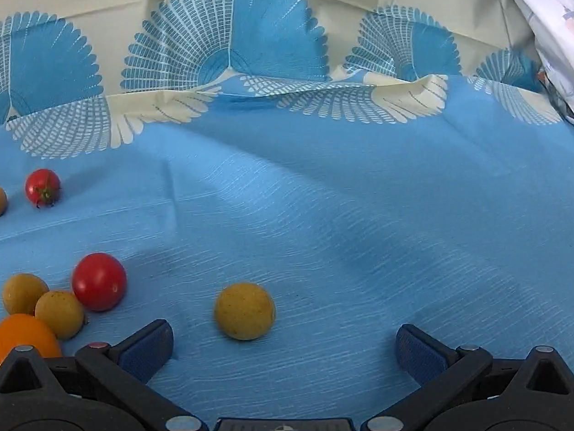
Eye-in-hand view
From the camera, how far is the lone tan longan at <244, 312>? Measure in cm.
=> Around 13.6 cm.
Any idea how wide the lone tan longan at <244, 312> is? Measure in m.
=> Around 0.026 m.
